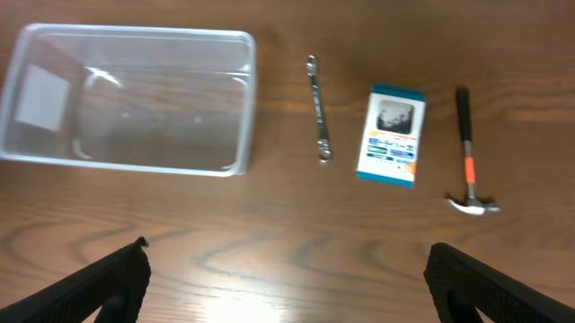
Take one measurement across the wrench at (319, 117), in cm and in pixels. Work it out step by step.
Physical span ≈ 17.0 cm
Endpoints: (310, 55), (326, 161)
Span in pixels = √((326 − 310)² + (161 − 55)²) = 107 px
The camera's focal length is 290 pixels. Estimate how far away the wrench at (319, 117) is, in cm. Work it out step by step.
Distance from the camera = focal length × physical span / span in pixels = 290 × 17.0 / 107 = 46.1 cm
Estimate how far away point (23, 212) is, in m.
0.45
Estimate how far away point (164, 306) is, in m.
0.41
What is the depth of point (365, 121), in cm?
43.3
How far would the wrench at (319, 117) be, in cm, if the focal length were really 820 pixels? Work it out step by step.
Distance from the camera = focal length × physical span / span in pixels = 820 × 17.0 / 107 = 130.3 cm
